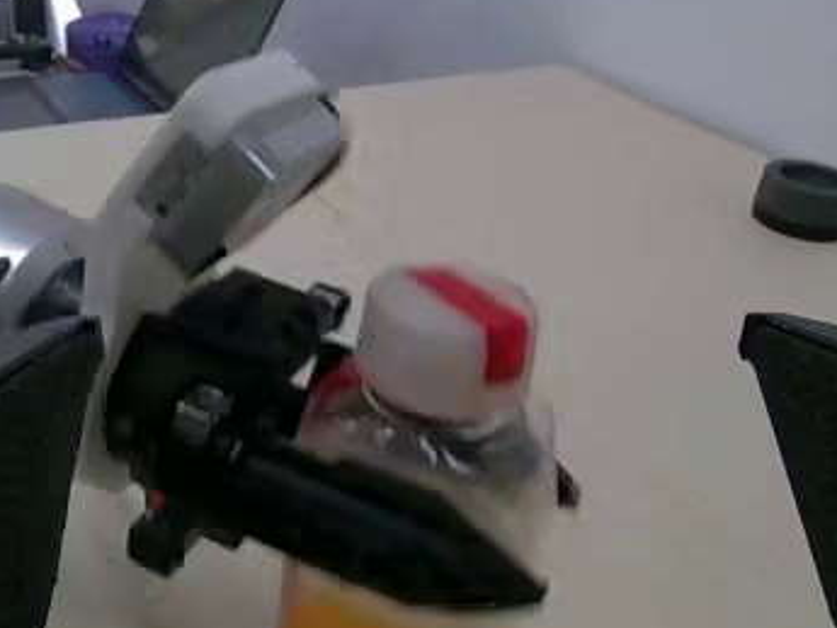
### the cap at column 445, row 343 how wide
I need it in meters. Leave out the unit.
0.035

